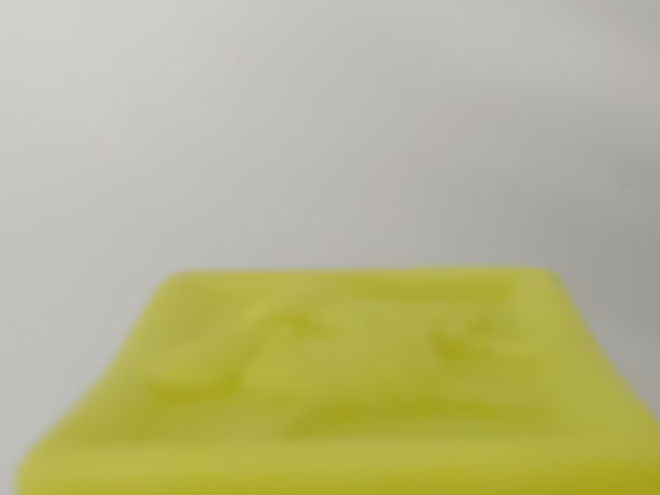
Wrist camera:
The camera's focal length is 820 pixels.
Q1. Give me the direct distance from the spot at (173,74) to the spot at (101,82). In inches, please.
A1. 1.1 in

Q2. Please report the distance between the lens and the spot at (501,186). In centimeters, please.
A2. 31.4 cm

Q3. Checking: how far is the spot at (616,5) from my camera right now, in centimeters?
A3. 29.5 cm

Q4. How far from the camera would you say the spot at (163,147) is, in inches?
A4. 12.5 in

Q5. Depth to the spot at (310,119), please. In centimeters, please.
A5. 31.1 cm

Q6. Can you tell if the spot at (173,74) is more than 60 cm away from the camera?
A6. No

